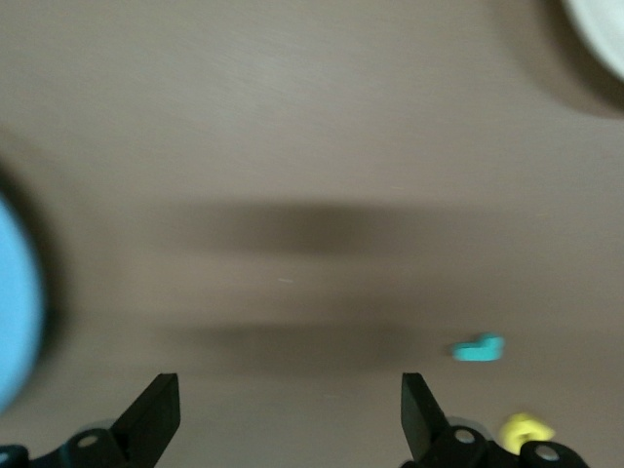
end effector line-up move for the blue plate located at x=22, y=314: 15.4 centimeters to the left, 1.5 centimeters up
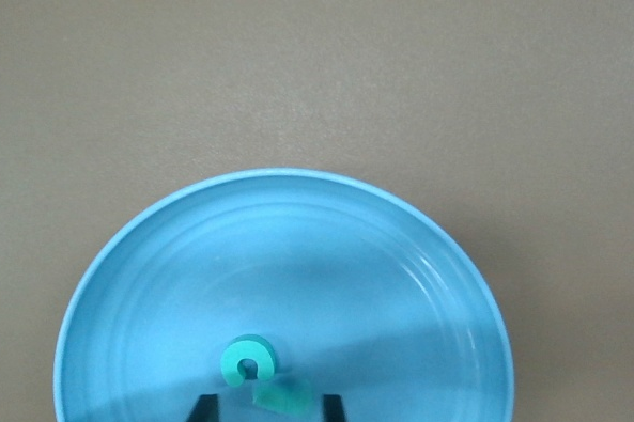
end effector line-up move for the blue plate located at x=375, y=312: 4.7 centimeters to the right, 3.6 centimeters up
